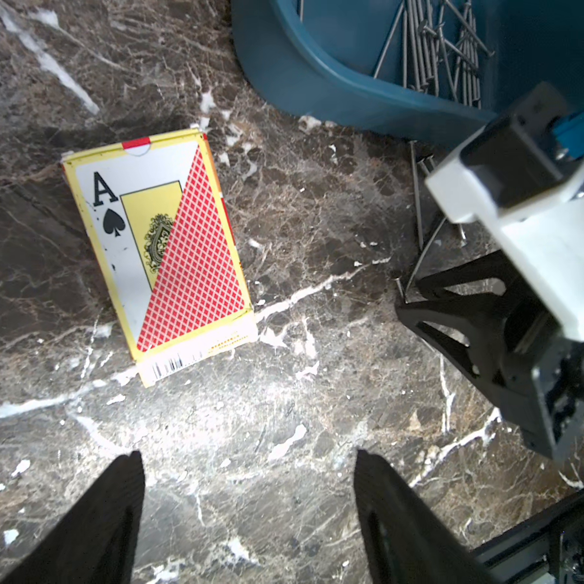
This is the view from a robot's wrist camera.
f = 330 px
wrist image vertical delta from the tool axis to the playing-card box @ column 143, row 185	57 mm up
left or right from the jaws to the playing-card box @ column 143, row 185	left
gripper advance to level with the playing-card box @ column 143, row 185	93 mm
